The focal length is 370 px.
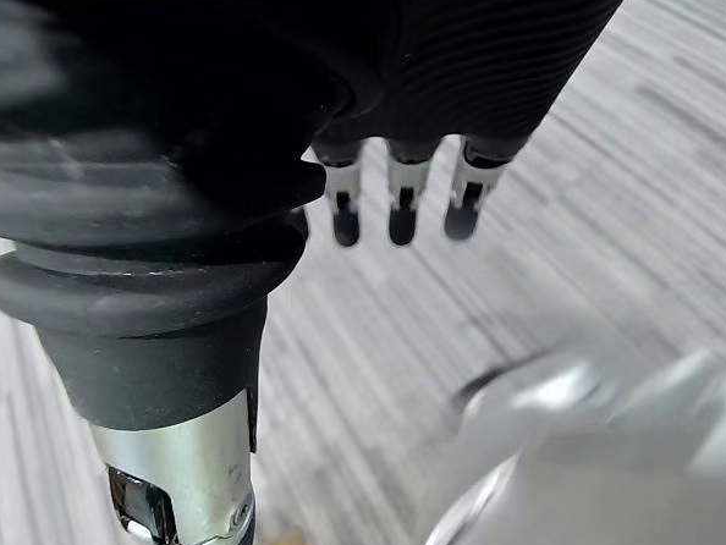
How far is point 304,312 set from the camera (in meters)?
0.673

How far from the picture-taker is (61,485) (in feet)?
2.139

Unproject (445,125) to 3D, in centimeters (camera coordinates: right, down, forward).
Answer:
(2.1, -3.7, 9.5)

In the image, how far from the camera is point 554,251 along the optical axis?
0.622 m

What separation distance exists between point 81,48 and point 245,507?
97 mm

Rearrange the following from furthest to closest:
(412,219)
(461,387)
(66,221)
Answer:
(461,387) → (412,219) → (66,221)

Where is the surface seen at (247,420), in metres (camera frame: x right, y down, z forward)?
(-0.027, 0.034, 0.083)

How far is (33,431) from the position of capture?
721 millimetres

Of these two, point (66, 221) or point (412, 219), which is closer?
point (66, 221)

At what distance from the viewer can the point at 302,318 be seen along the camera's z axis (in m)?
0.671

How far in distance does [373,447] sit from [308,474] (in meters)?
0.114

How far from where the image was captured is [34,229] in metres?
0.050

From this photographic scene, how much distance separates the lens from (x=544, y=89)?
86 millimetres

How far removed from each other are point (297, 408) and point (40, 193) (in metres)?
0.619

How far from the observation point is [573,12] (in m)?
0.066

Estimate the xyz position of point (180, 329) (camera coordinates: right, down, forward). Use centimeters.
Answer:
(-3.1, 1.0, 6.1)

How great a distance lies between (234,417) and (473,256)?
0.611 metres

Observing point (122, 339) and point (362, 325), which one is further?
point (362, 325)

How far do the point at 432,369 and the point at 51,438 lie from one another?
2.489ft

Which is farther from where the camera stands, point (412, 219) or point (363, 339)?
point (363, 339)

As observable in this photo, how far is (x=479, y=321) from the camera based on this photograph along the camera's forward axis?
596 millimetres

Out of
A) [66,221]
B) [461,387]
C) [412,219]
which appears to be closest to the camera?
[66,221]

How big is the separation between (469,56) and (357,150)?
5.9 cm
